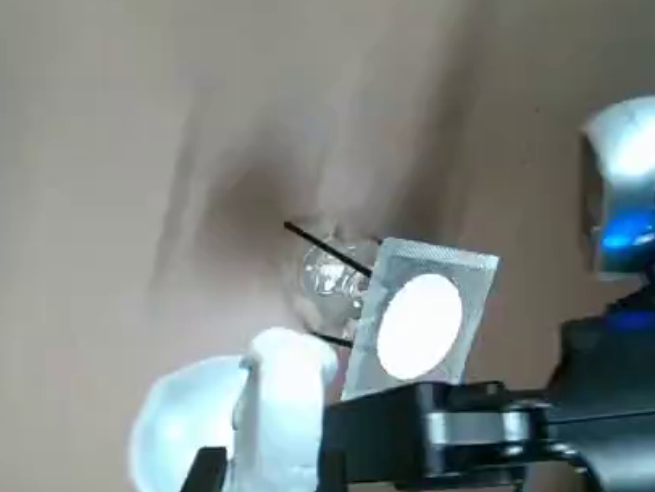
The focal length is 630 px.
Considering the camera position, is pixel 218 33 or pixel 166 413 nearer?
pixel 166 413

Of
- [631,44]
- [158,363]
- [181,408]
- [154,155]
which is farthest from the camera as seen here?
[631,44]

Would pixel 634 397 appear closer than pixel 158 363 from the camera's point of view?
Yes

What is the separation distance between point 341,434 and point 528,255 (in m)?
0.530

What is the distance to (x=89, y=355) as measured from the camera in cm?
45.0

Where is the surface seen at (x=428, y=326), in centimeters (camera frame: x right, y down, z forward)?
(7.5, 6.1, 46.7)

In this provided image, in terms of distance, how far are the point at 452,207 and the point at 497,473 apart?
441 millimetres

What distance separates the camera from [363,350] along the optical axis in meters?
0.435

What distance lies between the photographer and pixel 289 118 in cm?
50.7

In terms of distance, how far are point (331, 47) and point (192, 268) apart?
0.689 ft

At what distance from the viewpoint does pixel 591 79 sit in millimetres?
723

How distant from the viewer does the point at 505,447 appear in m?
0.209

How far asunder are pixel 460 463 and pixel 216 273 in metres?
0.321

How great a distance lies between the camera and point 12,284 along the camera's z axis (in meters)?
0.409

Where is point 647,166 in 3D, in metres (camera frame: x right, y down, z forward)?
(0.111, -0.027, 0.222)

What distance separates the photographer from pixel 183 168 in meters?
0.463

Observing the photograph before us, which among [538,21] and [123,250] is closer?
[123,250]

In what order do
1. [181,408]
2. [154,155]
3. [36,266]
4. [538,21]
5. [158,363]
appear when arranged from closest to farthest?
[181,408] → [36,266] → [154,155] → [158,363] → [538,21]

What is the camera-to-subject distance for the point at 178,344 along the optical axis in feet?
1.614

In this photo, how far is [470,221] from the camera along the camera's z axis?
2.161 ft

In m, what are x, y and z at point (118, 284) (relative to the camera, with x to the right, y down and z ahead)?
(-0.153, 0.029, 0.452)

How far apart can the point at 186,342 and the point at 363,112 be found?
246 millimetres

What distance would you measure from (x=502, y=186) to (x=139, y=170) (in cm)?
39.5
